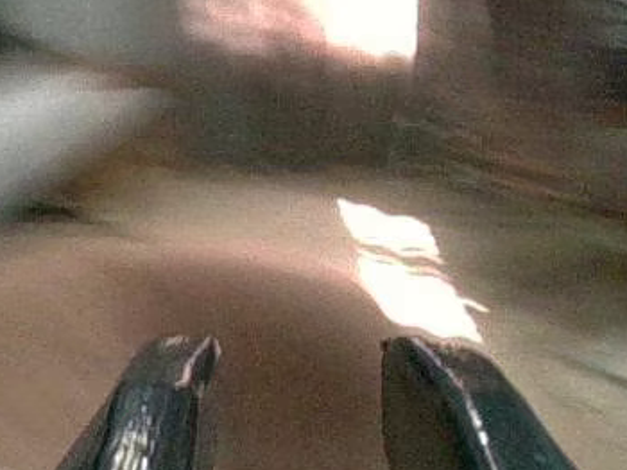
(1) Does the gap between the lens and the surface at (x=144, y=408) exceed 100 mm?
Solution: no
(2) I need to know: is the surface at (x=443, y=359) over 40 mm from the camera?
Solution: yes
(3) For this image, determine the depth of the surface at (x=461, y=456). [mm] A rough figure will do.
Solution: 69
(4) i need the depth for the surface at (x=124, y=447)
[mm] A rough figure will do.
Solution: 66
(5) Tell me the distance from the viewpoint to the surface at (x=172, y=467). [mm] A rough figure will do.
Solution: 66
(6) Please estimate how far the surface at (x=110, y=463) lies from the surface at (x=74, y=460). [mm] A rough figure will do.
Solution: 5
(7) What's the z-distance of the surface at (x=74, y=460) from the camera (mm)? A rough figure will do.
Solution: 66
